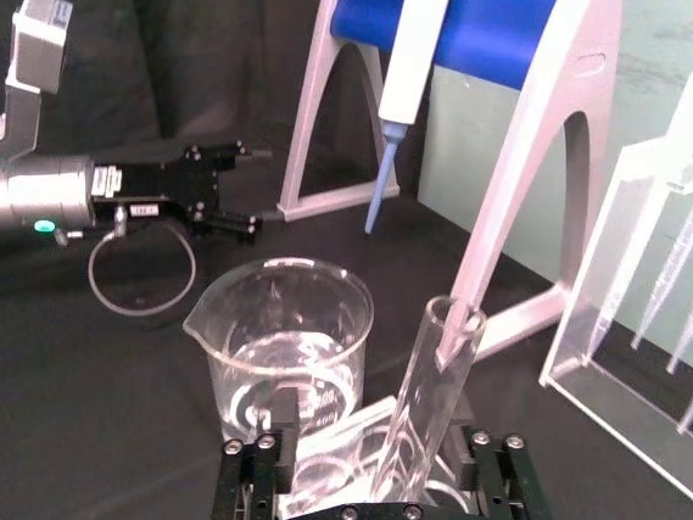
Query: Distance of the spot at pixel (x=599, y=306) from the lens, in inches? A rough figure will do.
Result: about 13 in
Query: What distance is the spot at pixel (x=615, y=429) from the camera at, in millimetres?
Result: about 336 mm
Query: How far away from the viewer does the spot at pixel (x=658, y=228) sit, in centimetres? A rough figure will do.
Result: about 67 cm
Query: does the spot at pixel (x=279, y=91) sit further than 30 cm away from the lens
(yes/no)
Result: yes
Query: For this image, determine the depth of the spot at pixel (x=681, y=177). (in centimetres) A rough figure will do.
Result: about 25 cm
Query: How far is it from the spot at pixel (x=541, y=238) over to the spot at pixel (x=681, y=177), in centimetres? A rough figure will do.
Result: about 61 cm
